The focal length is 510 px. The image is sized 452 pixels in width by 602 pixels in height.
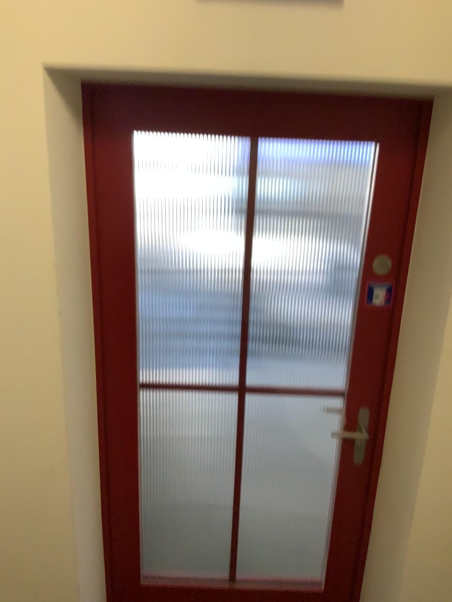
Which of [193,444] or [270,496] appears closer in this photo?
[270,496]

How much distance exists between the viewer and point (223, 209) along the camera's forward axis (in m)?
1.66

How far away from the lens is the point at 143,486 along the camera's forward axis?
9.82ft

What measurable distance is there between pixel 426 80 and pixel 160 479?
2.60m

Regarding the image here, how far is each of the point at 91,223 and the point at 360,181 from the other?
89 cm

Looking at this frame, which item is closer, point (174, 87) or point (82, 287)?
point (174, 87)

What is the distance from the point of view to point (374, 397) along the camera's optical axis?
70.7 inches

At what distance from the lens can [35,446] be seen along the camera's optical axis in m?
1.48

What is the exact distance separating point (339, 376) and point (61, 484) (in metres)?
1.80

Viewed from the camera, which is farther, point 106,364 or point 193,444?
point 193,444

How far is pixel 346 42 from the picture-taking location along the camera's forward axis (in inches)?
45.2

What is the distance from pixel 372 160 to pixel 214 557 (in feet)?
6.58

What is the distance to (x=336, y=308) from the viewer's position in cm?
294

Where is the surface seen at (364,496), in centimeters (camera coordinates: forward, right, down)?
(193, 52, 75)

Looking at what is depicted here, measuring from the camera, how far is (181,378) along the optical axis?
1.85 m

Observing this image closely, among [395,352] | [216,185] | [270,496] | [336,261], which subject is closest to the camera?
[216,185]

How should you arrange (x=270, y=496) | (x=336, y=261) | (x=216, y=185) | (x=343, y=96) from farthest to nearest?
(x=270, y=496)
(x=336, y=261)
(x=216, y=185)
(x=343, y=96)

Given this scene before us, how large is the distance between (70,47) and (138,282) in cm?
74

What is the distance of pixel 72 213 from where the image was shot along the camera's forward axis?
1.47 metres

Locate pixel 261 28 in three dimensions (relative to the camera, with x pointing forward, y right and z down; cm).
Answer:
(114, 8, -61)

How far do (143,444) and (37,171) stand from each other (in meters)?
2.46

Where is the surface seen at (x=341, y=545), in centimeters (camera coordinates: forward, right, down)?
(200, 45, 97)

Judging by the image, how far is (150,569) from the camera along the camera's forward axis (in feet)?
8.02
